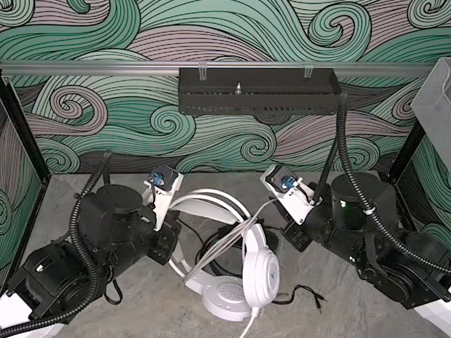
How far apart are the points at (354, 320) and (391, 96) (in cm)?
65.0
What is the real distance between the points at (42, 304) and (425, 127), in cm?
100.9
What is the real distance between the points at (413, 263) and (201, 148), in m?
0.866
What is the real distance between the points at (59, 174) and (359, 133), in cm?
101.0
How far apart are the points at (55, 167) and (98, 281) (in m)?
0.951
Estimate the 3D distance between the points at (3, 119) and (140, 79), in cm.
40.7
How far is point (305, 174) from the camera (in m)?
1.269
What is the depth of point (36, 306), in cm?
39.8
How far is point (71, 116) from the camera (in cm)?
112.2
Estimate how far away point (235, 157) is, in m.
1.246
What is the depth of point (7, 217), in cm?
105.9
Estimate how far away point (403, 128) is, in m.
1.163
